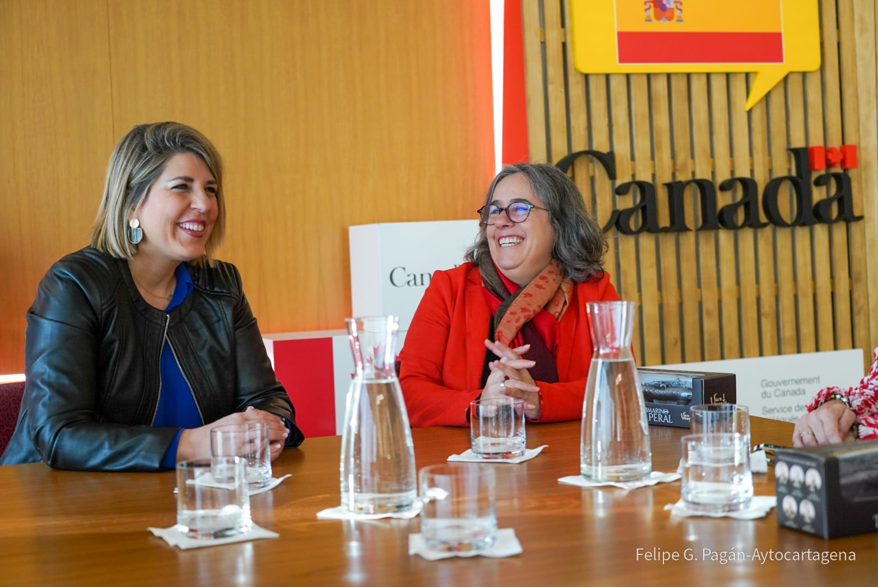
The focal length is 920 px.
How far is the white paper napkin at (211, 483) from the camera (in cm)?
129.8
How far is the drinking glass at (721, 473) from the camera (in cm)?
134.9
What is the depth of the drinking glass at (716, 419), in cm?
147.9
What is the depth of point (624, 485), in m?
1.568
